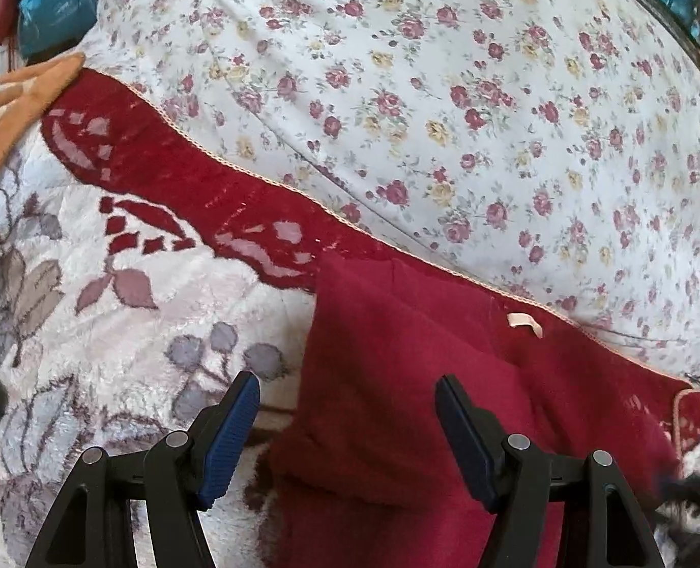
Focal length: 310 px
Q: Is the separation between the small pale tag located at (525, 322) and the camera under 37 cm? Answer yes or no.
A: Yes.
Q: Is the separation between the blanket located at (95, 316) and the camera under 11 cm? Answer yes or no.
A: No.
Q: Is the separation between the spot at (188, 393) and the camera under 7 cm? Answer yes or no.
A: No.
Q: Is the separation between the spot at (216, 127) and the camera under 10 cm? Answer yes or no.
A: No.
Q: Is the separation between the spot at (232, 318) and the camera under 40 cm? Answer yes or no.
A: Yes.
Q: Is the separation between the spot at (560, 136) and the camera under 10 cm? Answer yes or no.
A: No.
Q: Who's closer to the camera, the spot at (143, 286) or the spot at (545, 232)?
A: The spot at (143, 286).
